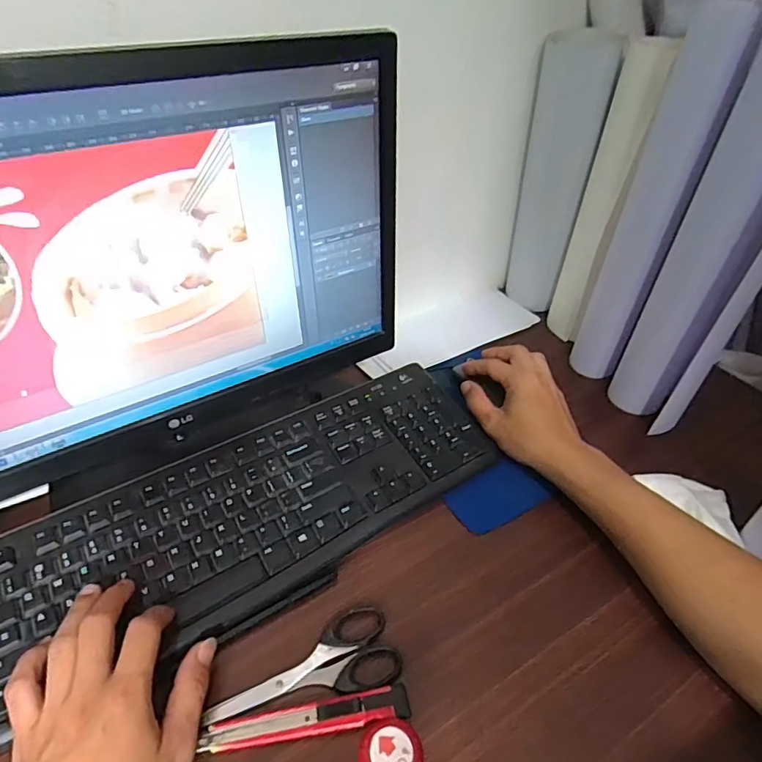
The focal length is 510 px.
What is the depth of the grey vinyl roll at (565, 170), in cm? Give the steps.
Edge pixels: (588, 28), (520, 305)
True size across the view ≈ 34.5 cm
Size in the image = √((588 - 520)² + (305 - 28)²) = 285 px
Depth = focal length · true size / size in the image = 510 · 34.5 / 285 = 61.7 cm
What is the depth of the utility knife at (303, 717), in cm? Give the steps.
Edge pixels: (198, 743), (408, 699)
True size across the view ≈ 14.2 cm
Size in the image = √((408 - 198)² + (743 - 699)²) = 215 px
Depth = focal length · true size / size in the image = 510 · 14.2 / 215 = 33.7 cm
